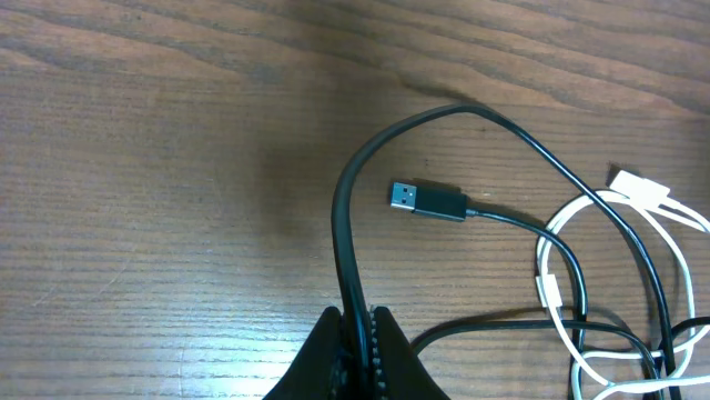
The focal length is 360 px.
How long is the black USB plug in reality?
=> ~4.0 cm.
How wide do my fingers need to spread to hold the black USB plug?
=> ~1.6 cm.
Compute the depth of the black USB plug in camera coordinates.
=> ~18.7 cm.
